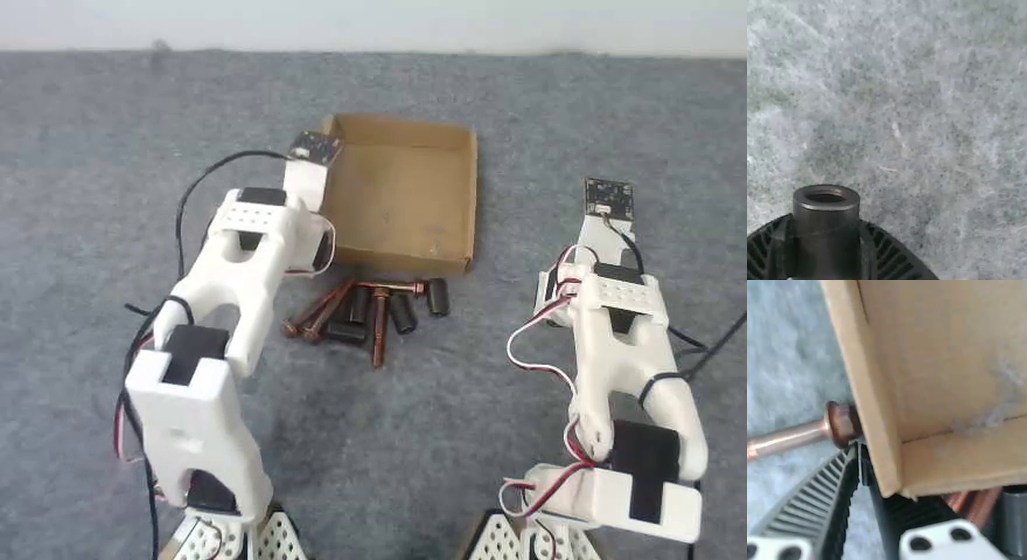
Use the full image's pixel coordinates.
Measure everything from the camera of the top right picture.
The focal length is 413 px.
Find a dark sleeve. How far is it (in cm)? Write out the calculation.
Position in the image: (824, 214)
Edges: (798, 254), (860, 254)
Span in pixels = 860 - 798 = 62 px
Actual span ≈ 1.7 cm
Distance from the camera = focal length * actual span / span in pixels = 413 * 1.7 / 62 = 11.3 cm
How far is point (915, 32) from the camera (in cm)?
12.3
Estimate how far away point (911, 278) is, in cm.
9.7
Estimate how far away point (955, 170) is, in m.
0.13
